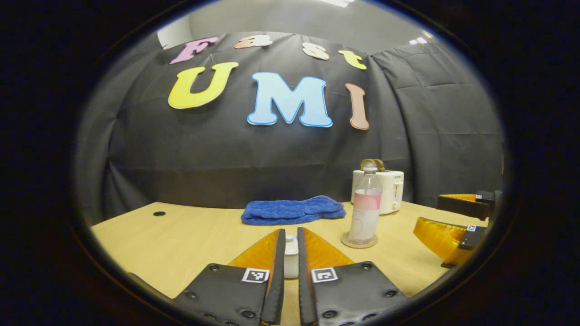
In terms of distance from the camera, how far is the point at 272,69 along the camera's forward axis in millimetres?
590

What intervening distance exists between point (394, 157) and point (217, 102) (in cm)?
97.8

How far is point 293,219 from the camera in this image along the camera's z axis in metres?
0.436

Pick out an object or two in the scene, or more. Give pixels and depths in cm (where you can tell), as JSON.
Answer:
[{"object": "folded blue towel", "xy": [293, 209], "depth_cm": 48.2}, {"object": "white teapot", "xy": [291, 256]}]

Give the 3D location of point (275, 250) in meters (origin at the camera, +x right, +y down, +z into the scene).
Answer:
(-0.011, 0.072, 0.093)

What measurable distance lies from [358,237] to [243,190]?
46.0 centimetres

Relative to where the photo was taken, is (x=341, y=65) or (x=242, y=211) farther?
(x=341, y=65)

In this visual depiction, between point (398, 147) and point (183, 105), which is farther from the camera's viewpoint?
point (398, 147)

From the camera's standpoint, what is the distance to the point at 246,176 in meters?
0.560

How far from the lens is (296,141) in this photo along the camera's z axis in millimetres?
604

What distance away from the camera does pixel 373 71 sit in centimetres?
70.9

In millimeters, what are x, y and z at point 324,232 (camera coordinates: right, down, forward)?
(93, 205, 351)

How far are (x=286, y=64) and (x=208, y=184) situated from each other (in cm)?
79.1

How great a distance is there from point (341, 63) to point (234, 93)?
75.6 centimetres

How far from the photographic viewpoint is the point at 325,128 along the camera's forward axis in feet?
2.098

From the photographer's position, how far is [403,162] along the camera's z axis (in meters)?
0.648

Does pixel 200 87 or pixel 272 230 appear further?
pixel 200 87

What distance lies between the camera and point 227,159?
0.537m
